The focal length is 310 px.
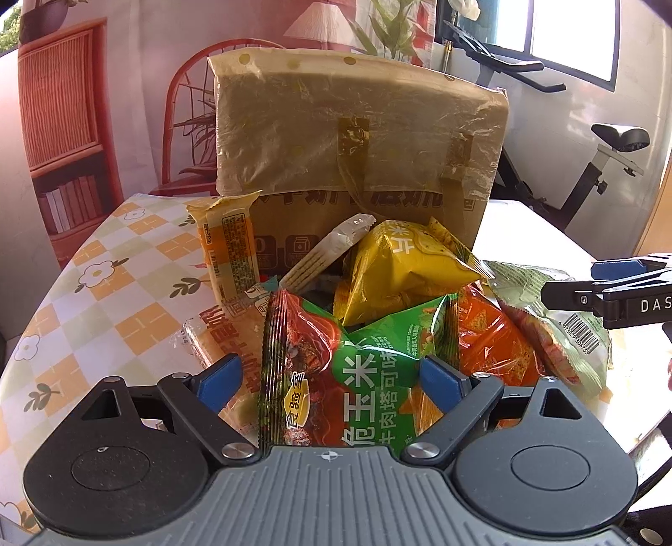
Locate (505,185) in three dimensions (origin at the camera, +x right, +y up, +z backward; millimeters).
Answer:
(715, 404, -1091)

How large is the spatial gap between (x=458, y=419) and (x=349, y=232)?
0.200 metres

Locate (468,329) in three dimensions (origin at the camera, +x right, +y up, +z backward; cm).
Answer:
(10.2, -3.3, -21.3)

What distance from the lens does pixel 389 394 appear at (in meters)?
0.139

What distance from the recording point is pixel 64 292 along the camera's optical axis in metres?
0.289

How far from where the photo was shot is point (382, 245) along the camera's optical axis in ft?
0.773

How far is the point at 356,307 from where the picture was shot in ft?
0.760

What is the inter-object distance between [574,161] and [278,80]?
4.418 feet

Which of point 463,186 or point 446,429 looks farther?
point 463,186

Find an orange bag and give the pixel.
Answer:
(492, 340)

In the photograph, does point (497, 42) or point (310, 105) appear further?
point (497, 42)

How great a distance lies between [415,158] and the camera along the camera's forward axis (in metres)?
0.275

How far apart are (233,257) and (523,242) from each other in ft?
1.544

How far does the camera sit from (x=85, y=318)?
0.863 feet

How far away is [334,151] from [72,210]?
61.2cm

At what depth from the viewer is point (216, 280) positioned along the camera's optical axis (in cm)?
23.8

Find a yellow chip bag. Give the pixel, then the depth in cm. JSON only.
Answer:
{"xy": [403, 273], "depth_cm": 22.9}

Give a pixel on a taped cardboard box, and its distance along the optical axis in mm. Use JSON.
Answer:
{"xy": [357, 139], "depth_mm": 258}

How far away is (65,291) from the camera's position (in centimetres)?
29.1

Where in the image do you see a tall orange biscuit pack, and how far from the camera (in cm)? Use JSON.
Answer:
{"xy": [231, 248], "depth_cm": 23.0}

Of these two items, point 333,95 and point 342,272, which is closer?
point 333,95
